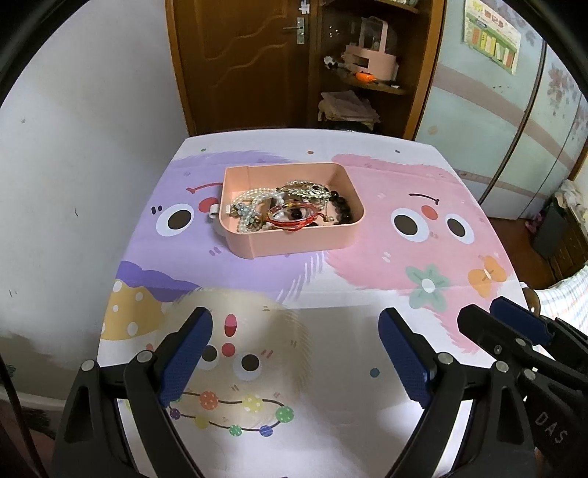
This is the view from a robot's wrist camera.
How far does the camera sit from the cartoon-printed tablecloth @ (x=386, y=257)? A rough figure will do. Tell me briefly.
Roughly 28 centimeters.
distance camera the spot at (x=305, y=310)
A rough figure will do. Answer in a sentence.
I'd say 24 centimeters.
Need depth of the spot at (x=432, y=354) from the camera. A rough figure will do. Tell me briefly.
About 7 centimeters from the camera.
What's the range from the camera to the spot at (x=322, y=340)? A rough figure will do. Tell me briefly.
Roughly 22 centimeters from the viewpoint.
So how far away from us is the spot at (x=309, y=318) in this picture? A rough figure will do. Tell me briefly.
About 23 centimeters.
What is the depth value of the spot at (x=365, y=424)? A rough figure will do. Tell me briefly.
Roughly 16 centimeters from the viewpoint.
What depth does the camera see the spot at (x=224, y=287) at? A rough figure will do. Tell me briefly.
Estimated at 25 centimeters.
